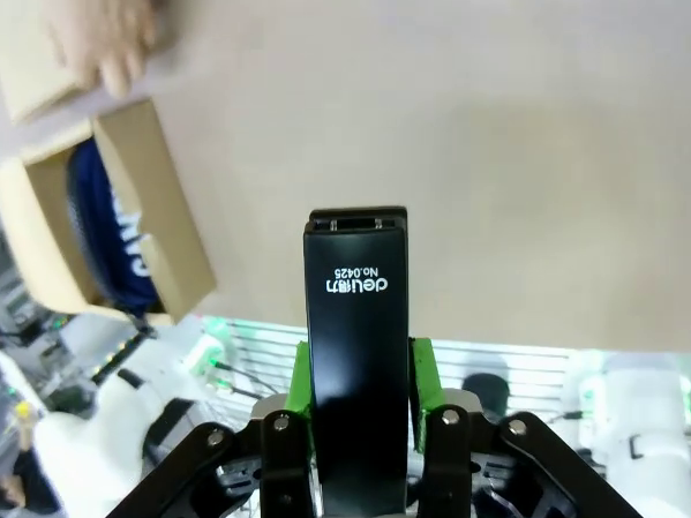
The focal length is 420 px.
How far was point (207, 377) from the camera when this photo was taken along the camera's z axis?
76.8cm

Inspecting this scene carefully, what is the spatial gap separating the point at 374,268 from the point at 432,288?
0.958 ft

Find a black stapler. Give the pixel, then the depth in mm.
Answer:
[357,280], 114 mm

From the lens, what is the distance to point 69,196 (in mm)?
384

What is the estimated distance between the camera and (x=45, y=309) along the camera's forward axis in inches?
71.35

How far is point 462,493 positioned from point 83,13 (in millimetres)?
373

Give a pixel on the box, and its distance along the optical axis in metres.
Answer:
[167,233], 0.424 metres

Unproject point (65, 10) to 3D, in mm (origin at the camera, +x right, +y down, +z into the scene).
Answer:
(-219, -196, 236)

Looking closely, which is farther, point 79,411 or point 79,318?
point 79,411

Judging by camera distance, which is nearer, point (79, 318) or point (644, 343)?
point (644, 343)

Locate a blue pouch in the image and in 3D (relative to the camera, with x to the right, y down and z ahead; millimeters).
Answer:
(111,229), at (-262, -34, 421)

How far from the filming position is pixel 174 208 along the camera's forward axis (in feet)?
1.425

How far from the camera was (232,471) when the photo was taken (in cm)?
10.0

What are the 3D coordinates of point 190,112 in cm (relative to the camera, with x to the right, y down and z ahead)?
(-15.6, -14.9, 39.0)

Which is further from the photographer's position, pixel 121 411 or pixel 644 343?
pixel 121 411

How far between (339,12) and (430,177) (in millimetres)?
155

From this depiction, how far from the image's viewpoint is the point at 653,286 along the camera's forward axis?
0.305 metres

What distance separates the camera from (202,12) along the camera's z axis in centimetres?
33.0

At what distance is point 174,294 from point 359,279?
373mm

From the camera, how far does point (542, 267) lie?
341 millimetres
